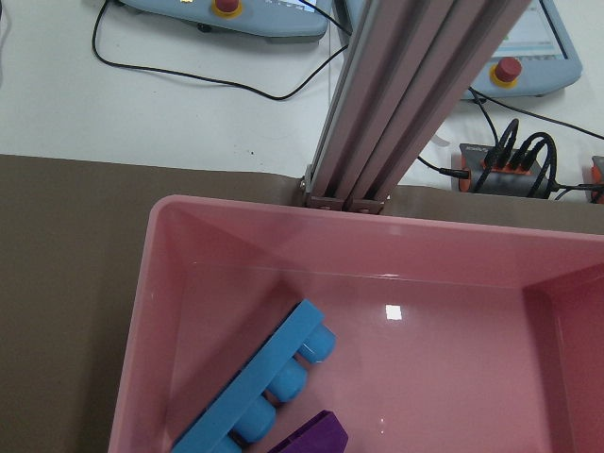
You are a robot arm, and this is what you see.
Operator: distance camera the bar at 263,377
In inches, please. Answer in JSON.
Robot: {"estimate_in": 11.2}
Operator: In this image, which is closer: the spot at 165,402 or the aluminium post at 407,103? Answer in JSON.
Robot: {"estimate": "aluminium post at 407,103"}
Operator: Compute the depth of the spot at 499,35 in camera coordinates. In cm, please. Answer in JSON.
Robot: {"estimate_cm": 19.7}
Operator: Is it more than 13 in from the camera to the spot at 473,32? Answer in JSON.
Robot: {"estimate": false}
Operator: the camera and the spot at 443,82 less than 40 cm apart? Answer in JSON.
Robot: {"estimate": true}
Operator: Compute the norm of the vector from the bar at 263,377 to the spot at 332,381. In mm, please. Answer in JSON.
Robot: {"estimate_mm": 62}
